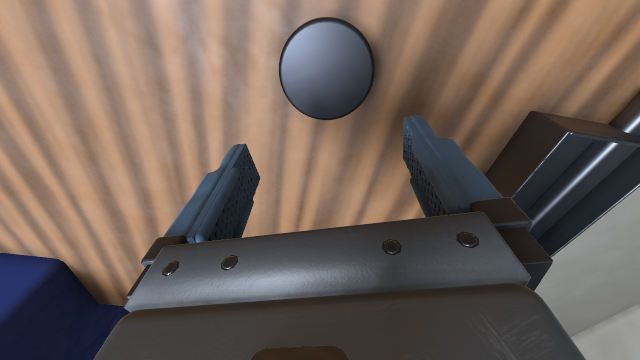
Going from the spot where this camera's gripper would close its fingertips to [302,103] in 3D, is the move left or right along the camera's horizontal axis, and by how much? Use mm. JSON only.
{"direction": "left", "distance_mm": 21}

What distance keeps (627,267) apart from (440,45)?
3.025m

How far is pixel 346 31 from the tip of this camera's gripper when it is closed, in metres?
0.119

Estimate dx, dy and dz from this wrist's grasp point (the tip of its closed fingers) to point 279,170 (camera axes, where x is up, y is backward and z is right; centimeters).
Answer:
(-0.6, -18.1, -5.9)

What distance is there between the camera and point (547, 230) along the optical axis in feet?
1.169

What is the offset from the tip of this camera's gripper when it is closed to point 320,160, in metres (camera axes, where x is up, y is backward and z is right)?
(0.007, -0.169, -0.003)

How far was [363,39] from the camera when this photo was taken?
0.206 metres

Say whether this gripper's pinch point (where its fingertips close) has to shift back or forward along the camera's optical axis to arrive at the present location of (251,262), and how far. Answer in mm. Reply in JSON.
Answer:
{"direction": "back", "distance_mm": 88}

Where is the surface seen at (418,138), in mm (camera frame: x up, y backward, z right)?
(20, -117, 48)

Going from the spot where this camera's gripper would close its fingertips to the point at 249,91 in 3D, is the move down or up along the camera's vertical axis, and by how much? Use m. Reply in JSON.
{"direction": "up", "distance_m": 0.080}

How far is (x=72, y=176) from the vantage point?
1.142ft

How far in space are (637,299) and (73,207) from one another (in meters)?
3.955

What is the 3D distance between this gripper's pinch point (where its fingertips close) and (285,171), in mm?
189

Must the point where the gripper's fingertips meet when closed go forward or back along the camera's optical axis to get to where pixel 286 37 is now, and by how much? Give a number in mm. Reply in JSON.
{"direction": "forward", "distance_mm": 84}

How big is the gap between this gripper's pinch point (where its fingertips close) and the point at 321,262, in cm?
10.0

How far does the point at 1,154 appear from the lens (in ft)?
1.075

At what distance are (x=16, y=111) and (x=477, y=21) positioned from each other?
1.703 ft

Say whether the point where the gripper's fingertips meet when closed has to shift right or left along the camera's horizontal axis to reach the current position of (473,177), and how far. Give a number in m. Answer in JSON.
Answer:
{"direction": "right", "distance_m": 0.052}

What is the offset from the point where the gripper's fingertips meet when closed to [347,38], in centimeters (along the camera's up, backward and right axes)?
(10.2, -5.3, 2.0)

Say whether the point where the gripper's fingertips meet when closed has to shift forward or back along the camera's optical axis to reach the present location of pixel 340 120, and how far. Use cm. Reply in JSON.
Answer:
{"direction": "forward", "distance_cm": 13.5}
